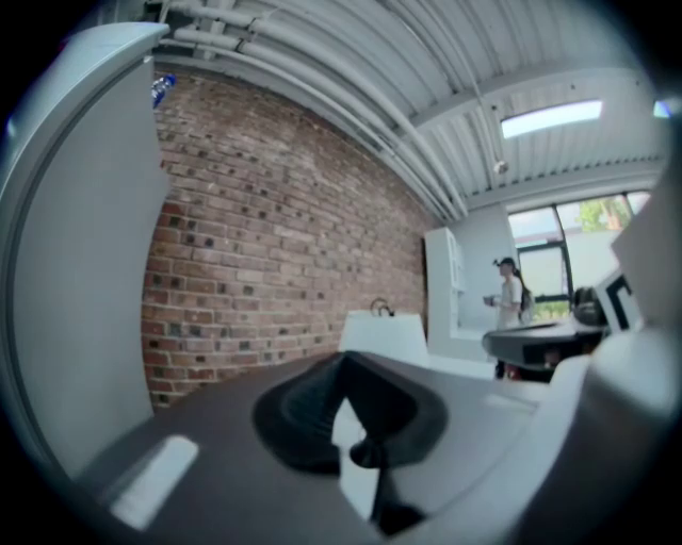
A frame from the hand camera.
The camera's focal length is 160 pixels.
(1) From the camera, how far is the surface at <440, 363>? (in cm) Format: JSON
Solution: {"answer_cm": 79.4}
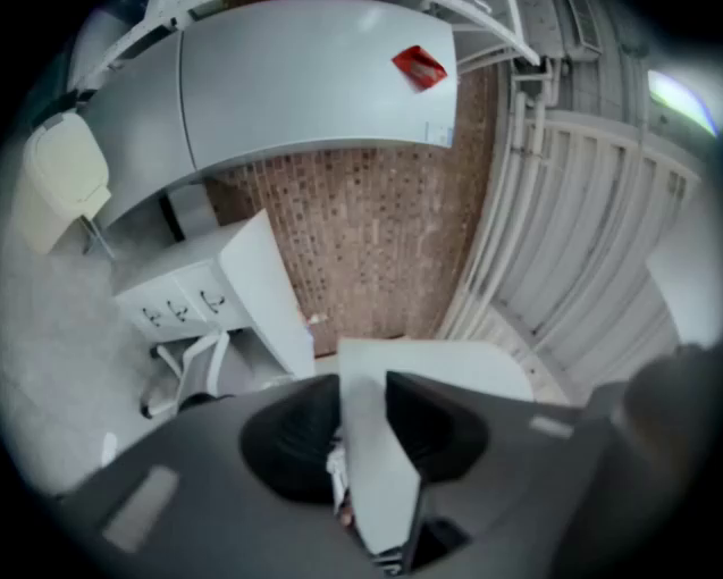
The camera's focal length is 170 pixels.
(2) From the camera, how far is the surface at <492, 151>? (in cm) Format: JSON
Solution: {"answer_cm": 98.9}
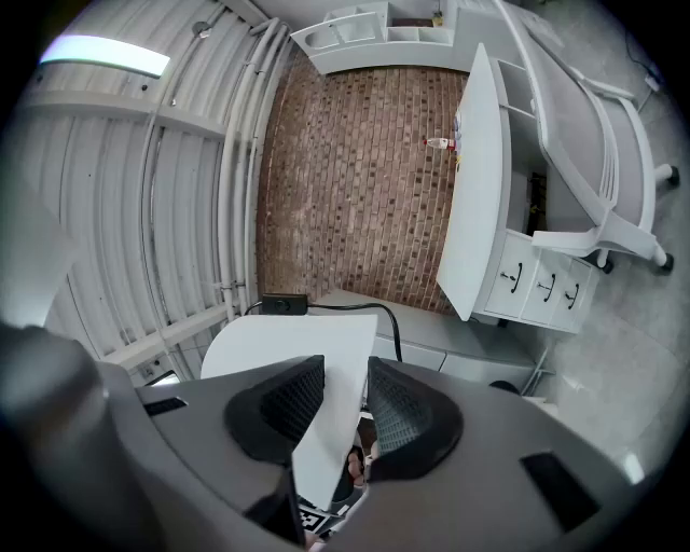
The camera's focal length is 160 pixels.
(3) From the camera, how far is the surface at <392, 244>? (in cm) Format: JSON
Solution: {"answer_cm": 120.8}
